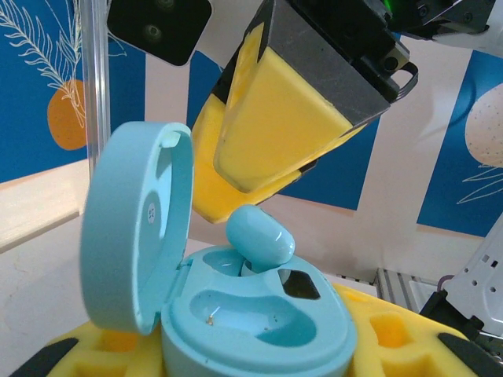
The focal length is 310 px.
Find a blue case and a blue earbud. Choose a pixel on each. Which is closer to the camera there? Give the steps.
Blue case: at (259, 331), depth ≈ 7.6 cm
Blue earbud: at (261, 234), depth ≈ 9.7 cm
Depths: 7.6 < 9.7
Answer: blue case
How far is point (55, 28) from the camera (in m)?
0.623
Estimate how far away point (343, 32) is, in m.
0.124
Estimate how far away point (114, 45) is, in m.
0.711
